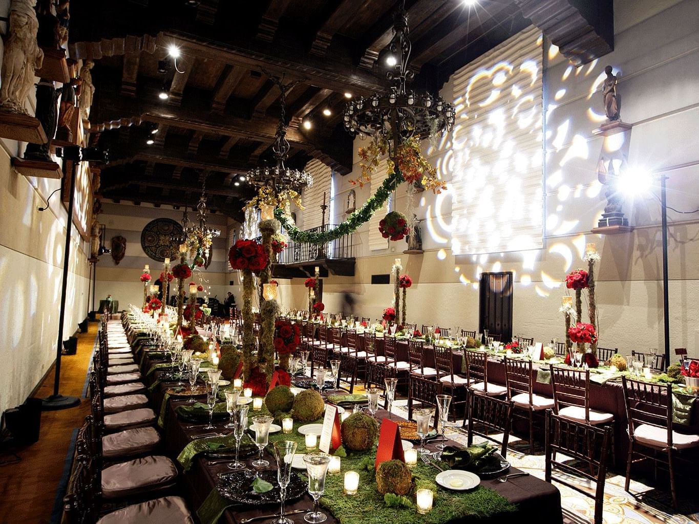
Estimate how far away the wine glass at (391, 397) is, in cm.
249.0
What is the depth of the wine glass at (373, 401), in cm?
233.6
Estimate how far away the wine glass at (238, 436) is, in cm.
191.1
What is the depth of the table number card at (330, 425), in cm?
196.0
